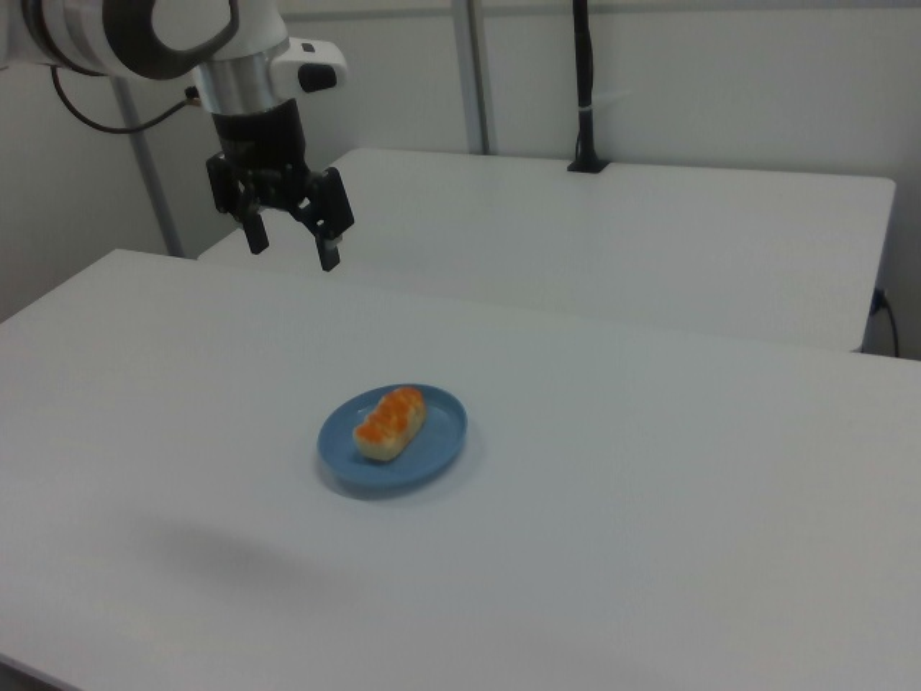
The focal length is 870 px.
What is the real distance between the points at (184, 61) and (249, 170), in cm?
14.1
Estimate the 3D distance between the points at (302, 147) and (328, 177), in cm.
3.9
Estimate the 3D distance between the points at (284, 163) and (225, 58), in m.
0.10
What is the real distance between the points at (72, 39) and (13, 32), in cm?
6.0
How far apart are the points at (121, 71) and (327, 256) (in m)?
0.26
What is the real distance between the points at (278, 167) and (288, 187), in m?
0.02
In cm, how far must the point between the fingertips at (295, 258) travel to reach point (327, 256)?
5.2
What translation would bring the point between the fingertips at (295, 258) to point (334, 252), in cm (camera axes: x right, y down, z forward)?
4.5, -0.2, -3.9
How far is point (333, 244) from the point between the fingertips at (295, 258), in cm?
6.0
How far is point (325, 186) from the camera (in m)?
0.79
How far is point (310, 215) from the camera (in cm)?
81.9
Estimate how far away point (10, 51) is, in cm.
66.8
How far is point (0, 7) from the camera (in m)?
0.65
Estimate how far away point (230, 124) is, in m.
0.76
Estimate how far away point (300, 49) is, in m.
0.76
